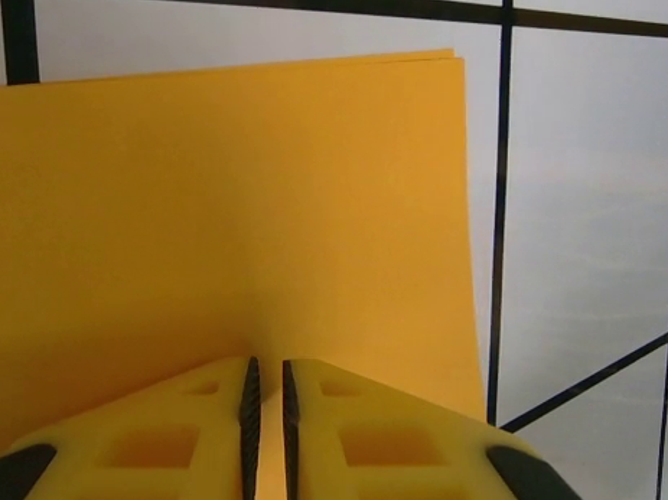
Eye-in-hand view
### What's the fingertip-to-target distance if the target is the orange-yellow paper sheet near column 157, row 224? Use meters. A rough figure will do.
0.03

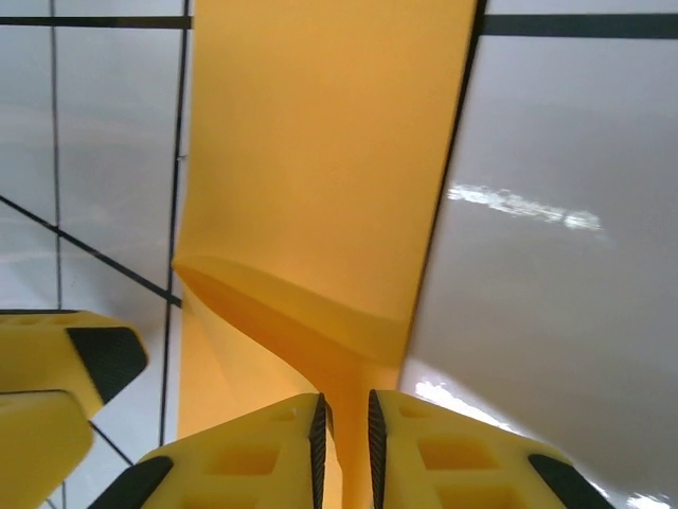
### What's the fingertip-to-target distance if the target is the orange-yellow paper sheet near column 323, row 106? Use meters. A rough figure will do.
0.08

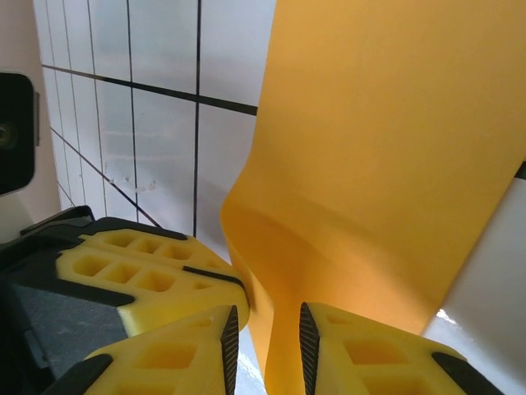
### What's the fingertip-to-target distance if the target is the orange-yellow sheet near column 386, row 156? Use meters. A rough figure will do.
0.06

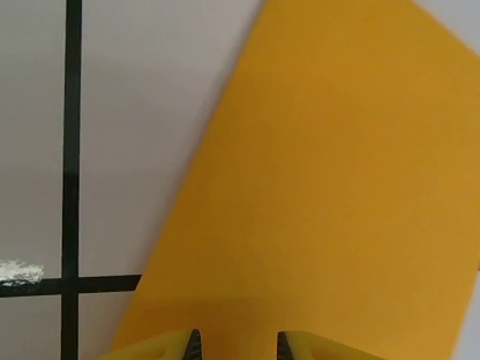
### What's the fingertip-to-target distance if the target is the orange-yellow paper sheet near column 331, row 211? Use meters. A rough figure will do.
0.05

